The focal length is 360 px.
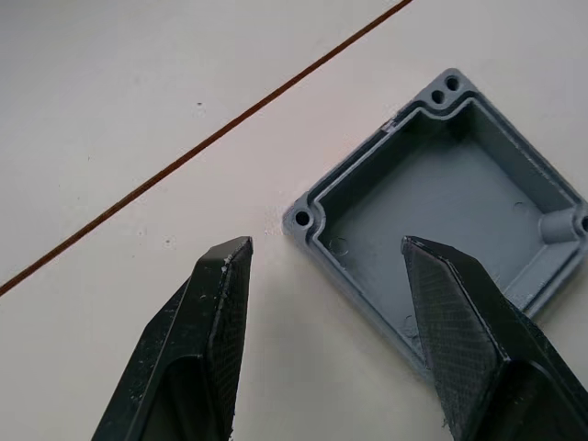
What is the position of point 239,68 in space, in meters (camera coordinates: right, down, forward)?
(-0.022, -0.059, 0.141)

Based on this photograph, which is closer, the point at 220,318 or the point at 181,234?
the point at 220,318

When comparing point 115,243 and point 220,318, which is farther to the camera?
point 115,243

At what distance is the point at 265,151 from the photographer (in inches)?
5.25

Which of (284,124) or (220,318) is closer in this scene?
(220,318)

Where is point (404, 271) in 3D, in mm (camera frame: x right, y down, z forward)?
(36, 17, 119)

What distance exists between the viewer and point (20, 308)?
0.386ft

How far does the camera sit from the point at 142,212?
0.126 metres

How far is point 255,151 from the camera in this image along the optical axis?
133 millimetres

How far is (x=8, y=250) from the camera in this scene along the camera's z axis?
12.1cm

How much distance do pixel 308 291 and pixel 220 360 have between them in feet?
0.183

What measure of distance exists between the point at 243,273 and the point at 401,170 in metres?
0.073

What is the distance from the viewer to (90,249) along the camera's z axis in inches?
4.83

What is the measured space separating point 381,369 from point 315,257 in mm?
40

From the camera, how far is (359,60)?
14.5 cm

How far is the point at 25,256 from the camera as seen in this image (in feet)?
0.395

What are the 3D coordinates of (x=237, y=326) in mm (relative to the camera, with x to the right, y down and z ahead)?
(-12, 23, 78)

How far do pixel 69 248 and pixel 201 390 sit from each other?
89mm

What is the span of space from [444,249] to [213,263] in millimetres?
52

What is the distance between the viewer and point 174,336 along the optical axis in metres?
0.061

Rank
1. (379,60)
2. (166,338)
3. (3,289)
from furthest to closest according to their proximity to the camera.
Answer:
1. (379,60)
2. (3,289)
3. (166,338)

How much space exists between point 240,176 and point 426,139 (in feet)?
0.227

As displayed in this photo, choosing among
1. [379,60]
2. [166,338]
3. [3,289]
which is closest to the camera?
[166,338]
